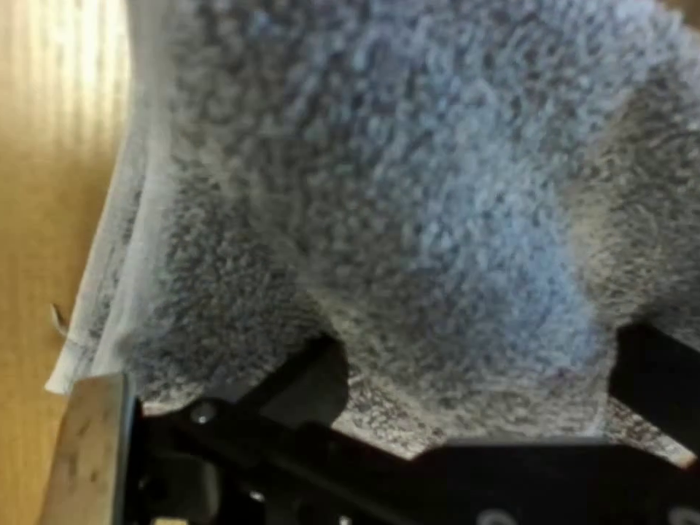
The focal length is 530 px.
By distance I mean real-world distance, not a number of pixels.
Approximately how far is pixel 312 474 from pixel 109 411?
3.9 cm

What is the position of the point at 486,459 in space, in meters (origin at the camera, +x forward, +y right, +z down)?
(0.088, 0.023, 0.033)

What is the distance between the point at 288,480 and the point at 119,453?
0.093 ft

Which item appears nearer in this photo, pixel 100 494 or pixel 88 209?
pixel 100 494

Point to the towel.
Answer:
(405, 183)

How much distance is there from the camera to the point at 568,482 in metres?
0.087

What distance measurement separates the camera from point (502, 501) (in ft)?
0.243

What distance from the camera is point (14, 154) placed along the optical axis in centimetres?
12.3

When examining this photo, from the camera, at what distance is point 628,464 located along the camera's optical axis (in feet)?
0.299

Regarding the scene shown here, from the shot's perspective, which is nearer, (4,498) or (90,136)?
(90,136)

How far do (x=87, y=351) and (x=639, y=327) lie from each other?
0.151 meters

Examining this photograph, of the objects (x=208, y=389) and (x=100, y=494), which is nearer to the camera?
(x=100, y=494)

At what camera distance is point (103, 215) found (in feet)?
0.432

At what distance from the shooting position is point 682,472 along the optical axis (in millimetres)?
79

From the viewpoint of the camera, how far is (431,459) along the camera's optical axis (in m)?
0.086

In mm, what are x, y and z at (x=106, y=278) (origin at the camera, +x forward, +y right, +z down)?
(141, -62, 4)

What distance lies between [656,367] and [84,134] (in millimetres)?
146

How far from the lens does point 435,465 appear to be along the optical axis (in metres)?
0.084
